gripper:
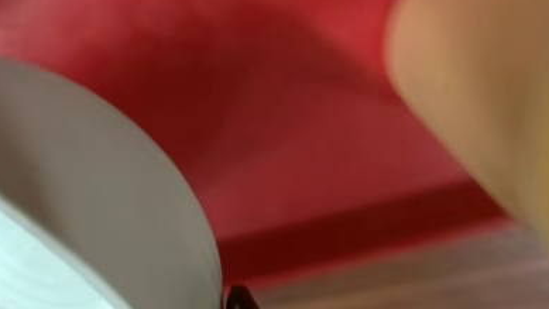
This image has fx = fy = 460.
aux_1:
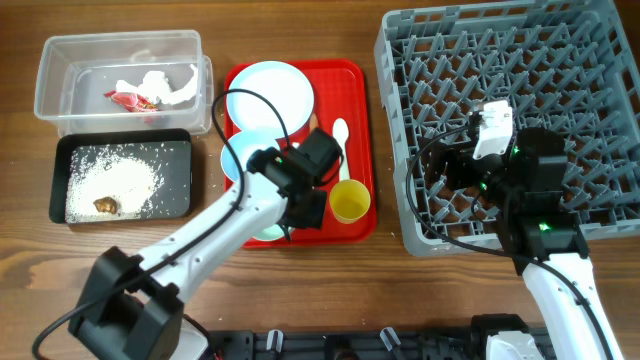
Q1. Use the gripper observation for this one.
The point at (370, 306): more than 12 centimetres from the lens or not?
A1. Yes.

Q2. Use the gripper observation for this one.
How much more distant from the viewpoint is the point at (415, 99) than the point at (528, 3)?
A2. ~5.1 centimetres.

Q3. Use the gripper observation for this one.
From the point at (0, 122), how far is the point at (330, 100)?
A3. ~11.0 centimetres.

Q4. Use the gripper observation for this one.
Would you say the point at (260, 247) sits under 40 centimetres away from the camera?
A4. Yes.

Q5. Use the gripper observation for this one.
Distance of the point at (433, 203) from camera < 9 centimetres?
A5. No.

